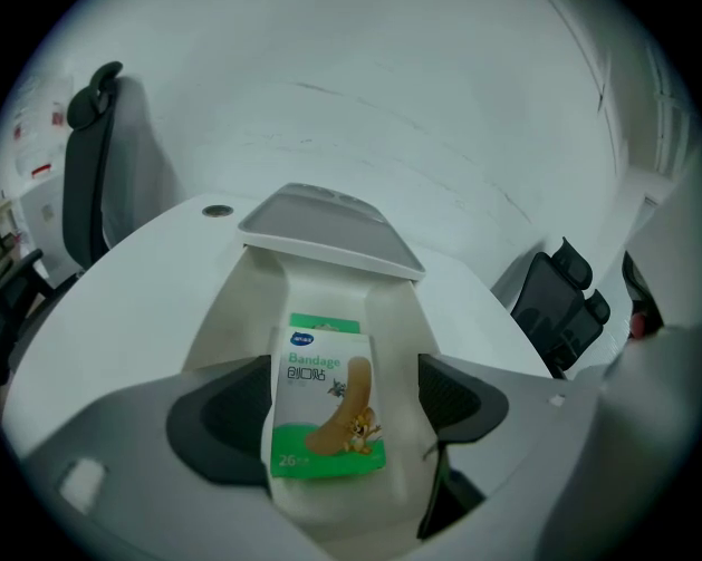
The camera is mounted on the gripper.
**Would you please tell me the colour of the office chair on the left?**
Black

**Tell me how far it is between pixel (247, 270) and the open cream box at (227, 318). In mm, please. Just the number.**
47

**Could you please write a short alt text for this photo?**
A gripper's view of a bandage box resting in an open container on a table.

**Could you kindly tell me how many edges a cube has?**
Twelve edges

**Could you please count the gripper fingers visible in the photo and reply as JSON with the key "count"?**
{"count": 2}

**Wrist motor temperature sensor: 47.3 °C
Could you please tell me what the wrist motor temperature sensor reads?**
47.3 °C

